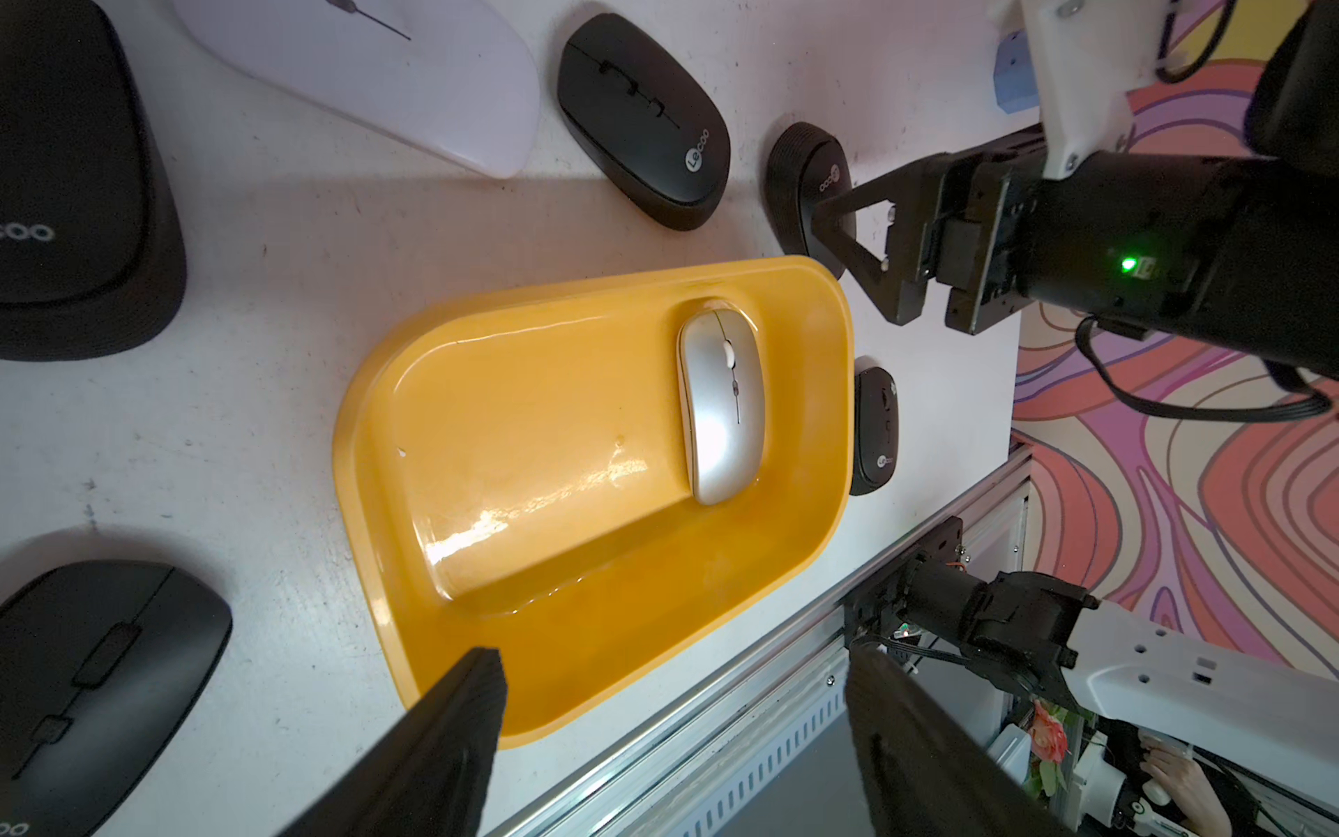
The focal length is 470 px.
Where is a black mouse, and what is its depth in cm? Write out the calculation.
Position in the image: (644, 120)
Edges: (600, 167), (690, 76)
Size in pixels = √((690 - 600)² + (167 - 76)²) = 128 px
Physical size ≈ 5.9 cm
Depth = focal length · physical size / size in pixels = 470 · 5.9 / 128 = 21.7 cm
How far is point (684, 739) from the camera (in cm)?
33.3
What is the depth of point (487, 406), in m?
0.21
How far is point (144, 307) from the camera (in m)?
0.14
